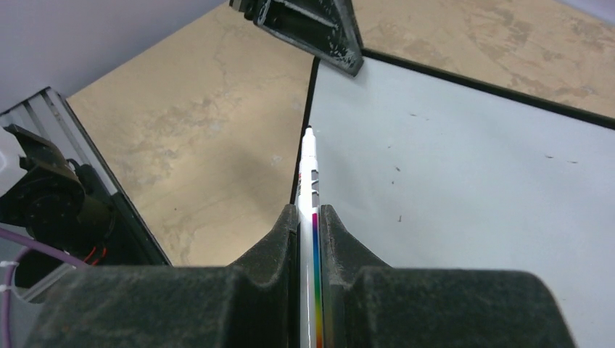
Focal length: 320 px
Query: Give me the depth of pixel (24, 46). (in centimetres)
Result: 46
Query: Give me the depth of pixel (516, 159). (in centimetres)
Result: 21
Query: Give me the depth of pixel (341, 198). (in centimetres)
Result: 28
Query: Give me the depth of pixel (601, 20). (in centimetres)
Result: 48
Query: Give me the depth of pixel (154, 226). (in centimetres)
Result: 40
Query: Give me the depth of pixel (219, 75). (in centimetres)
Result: 50
